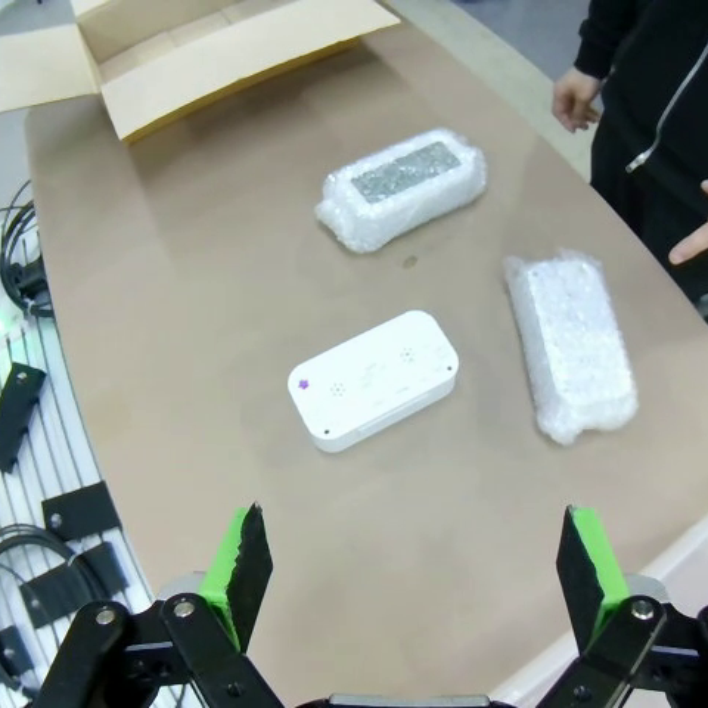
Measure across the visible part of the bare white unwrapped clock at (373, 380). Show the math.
Real size ≈ 13.6 cm
Edge pixels: (301, 416), (451, 342)
Size in the image = sqrt((451 - 301)^2 + (416 - 342)^2) = 167 px
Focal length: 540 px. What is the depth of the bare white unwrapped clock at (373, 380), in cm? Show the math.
Depth = focal length * real size / size in the image = 540 * 13.6 / 167 = 44.0 cm
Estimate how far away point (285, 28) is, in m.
0.53
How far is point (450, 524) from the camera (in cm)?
43.2
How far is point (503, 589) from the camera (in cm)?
41.0
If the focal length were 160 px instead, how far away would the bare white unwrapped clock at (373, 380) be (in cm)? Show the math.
Depth = focal length * real size / size in the image = 160 * 13.6 / 167 = 13.0 cm
